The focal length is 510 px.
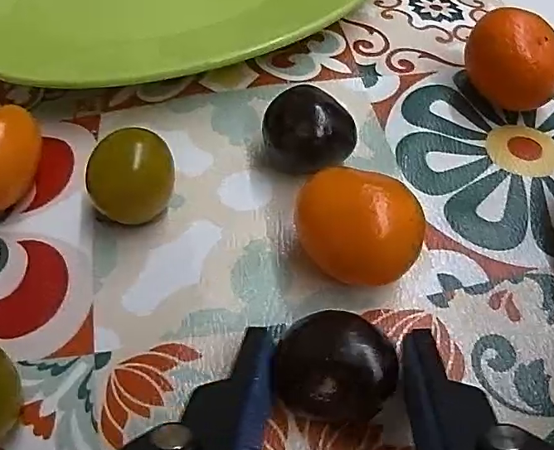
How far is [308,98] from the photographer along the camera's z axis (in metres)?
0.15

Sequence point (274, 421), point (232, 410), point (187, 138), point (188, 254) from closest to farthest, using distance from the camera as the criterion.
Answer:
1. point (232, 410)
2. point (274, 421)
3. point (188, 254)
4. point (187, 138)

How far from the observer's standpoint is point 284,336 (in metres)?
0.12

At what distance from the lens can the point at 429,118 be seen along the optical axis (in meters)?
0.17

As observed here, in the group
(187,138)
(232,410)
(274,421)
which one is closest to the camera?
(232,410)

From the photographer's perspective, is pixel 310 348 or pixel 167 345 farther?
pixel 167 345

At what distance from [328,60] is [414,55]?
0.04 metres

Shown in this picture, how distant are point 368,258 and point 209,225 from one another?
5.2 centimetres

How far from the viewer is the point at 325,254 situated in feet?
0.41

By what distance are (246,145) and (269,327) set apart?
64 mm

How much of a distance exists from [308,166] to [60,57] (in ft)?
0.34

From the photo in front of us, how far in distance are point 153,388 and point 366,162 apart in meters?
0.10

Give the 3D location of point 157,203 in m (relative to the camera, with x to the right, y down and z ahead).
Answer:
(-0.034, -0.006, 0.142)

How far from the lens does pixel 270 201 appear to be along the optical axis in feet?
0.51

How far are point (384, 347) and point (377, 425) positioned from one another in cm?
2.3

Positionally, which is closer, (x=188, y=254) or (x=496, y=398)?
(x=496, y=398)

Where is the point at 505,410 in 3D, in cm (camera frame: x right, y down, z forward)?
(5.9, 5.0, 11.8)

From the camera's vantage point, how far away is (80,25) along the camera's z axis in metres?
0.20

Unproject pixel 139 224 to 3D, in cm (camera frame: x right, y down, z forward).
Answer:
(-4.2, 0.0, 15.2)

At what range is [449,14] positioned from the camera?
0.21 metres

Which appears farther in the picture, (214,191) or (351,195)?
(214,191)

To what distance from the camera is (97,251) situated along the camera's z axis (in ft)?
0.48

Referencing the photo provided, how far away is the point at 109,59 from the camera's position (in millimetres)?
170
